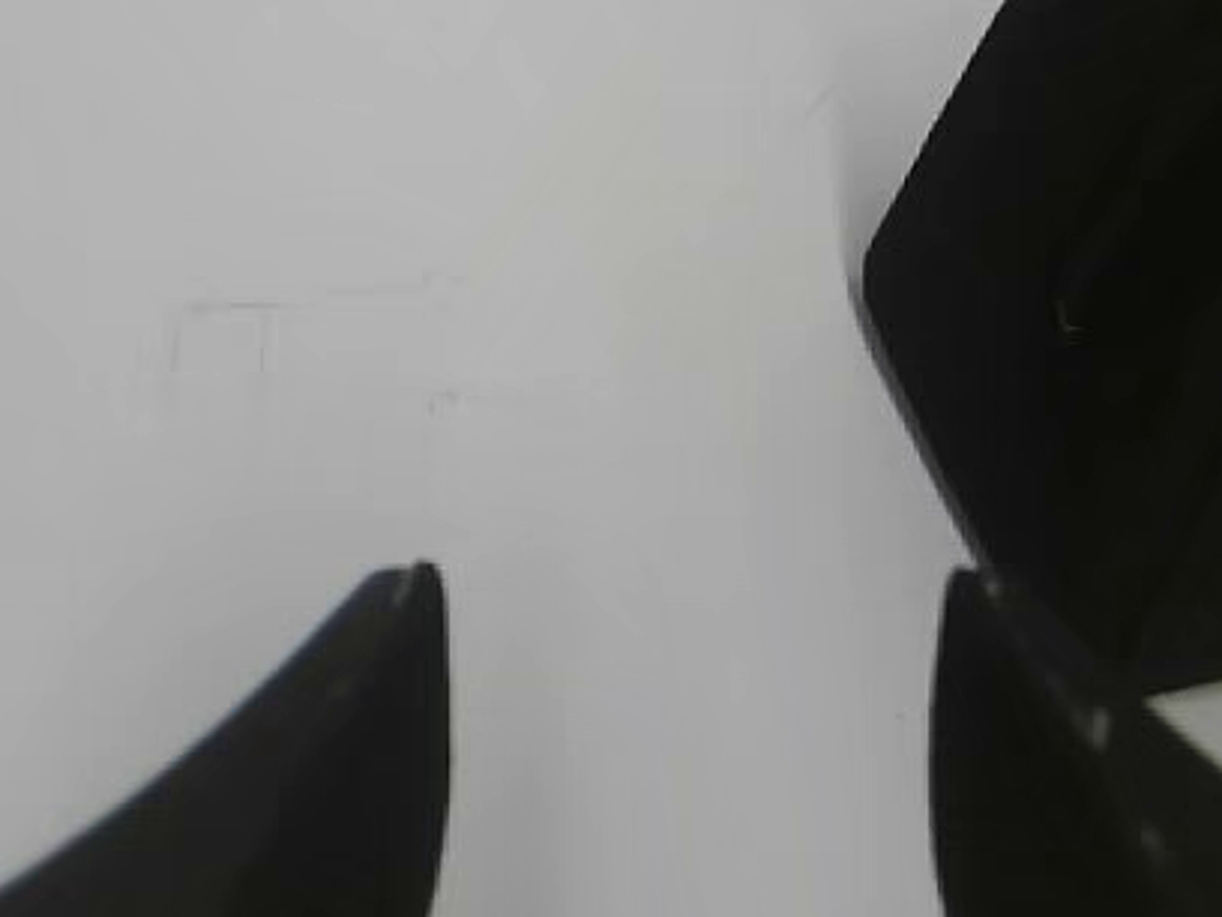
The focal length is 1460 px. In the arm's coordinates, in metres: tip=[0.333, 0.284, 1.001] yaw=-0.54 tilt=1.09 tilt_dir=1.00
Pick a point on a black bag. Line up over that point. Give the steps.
Black bag: pixel (1169, 268)
Going straight down, the gripper lands: below the image
Gap right in the image ≈ 0.123 m
Gap up in the image ≈ 0.178 m
Image right, in the arm's axes = (cos(yaw), sin(yaw)) = (cos(-0.54), sin(-0.54)) = (0.858, -0.514)
Image up, in the arm's axes = (-sin(yaw), cos(yaw)) = (0.514, 0.858)
Move = gap right * image right + gap up * image up = 0.123 * (0.858, -0.514) + 0.178 * (0.514, 0.858) = (0.197, 0.090) m
Target = tip + move = (0.333, 0.284) + (0.197, 0.090) = (0.530, 0.374) m
Length of the move = sqrt(0.197^2 + 0.090^2) = 0.217 m
Lined up to begin with (within 0.02 m)? 0.217 >= 0.02, so no
